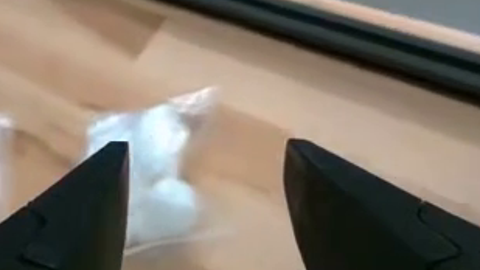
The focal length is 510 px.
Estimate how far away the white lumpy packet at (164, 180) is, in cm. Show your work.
Physical size ≈ 7.4 cm
Opposite edges: (147, 109), (179, 240)
Size in the image = √((179 - 147)² + (240 - 109)²) = 135 px
Distance = focal length × physical size / size in the image = 510 × 7.4 / 135 = 28.0 cm
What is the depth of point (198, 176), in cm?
29.0
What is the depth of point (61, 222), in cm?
6.9
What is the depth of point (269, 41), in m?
0.320
